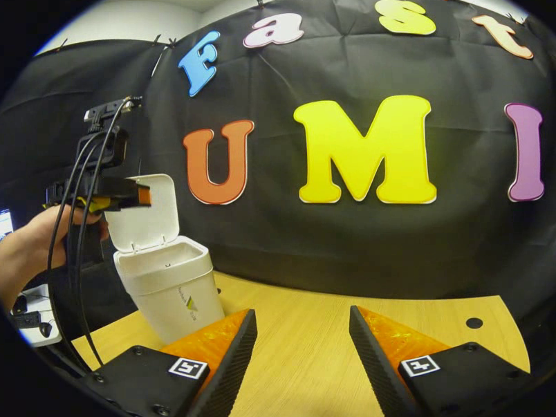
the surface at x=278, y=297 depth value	68 centimetres
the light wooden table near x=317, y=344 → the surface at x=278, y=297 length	25 centimetres
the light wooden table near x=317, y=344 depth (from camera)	44 centimetres
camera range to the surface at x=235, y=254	76 centimetres
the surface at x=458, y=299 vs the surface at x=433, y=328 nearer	The surface at x=433, y=328
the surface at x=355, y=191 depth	53 centimetres
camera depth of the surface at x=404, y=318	47 centimetres
